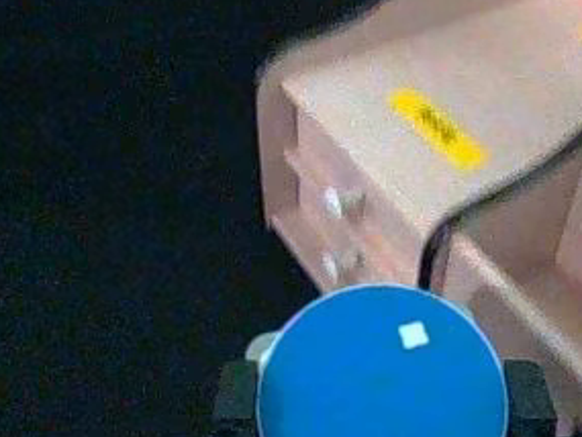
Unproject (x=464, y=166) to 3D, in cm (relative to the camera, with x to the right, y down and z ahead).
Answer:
(6.3, -1.9, 28.9)

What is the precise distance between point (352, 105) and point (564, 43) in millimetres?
105

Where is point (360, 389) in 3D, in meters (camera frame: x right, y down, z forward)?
(0.013, 0.032, 0.153)

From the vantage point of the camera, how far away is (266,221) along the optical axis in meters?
0.381

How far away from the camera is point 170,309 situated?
13.97 inches

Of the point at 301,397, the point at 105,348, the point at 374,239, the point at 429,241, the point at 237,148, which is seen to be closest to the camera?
the point at 301,397

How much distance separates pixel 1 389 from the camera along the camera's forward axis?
330 millimetres

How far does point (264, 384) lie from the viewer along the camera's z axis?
0.509 feet

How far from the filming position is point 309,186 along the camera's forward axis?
343 millimetres

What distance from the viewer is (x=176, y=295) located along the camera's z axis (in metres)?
0.360

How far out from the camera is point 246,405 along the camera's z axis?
0.151m

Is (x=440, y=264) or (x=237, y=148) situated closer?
(x=440, y=264)

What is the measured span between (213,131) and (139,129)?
0.040 meters

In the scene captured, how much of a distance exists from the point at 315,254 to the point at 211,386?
0.074m

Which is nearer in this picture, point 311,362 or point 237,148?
point 311,362

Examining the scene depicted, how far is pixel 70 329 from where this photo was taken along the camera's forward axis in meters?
0.349

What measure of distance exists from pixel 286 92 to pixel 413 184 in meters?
0.073

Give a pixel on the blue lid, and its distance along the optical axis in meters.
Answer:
(380, 407), 0.152 meters
